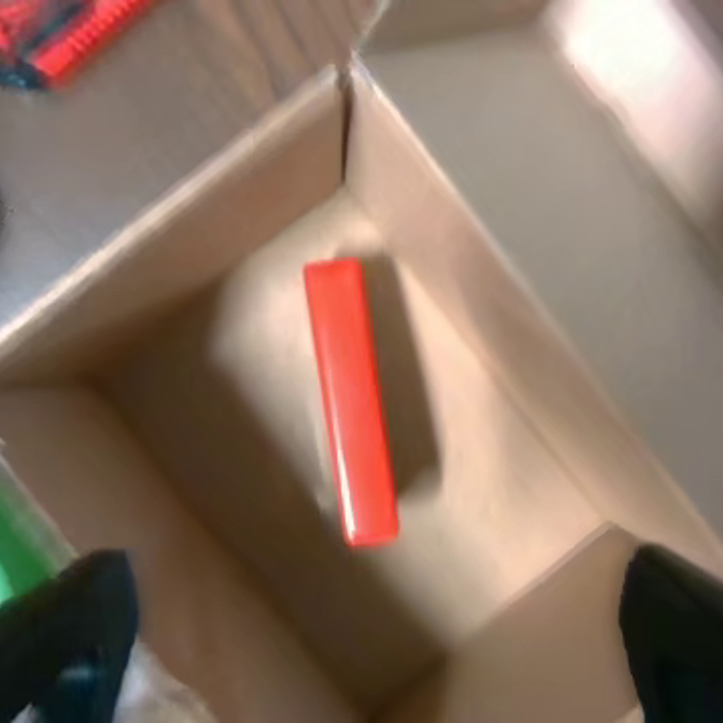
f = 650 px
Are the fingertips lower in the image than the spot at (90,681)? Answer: No.
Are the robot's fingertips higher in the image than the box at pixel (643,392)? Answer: No.
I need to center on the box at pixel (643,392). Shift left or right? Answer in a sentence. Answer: To line up with the box at pixel (643,392), the gripper must shift right.
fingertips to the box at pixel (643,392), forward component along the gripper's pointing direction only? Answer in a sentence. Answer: Along where the gripper points, the separation between its tips and the box at pixel (643,392) is 91 millimeters.
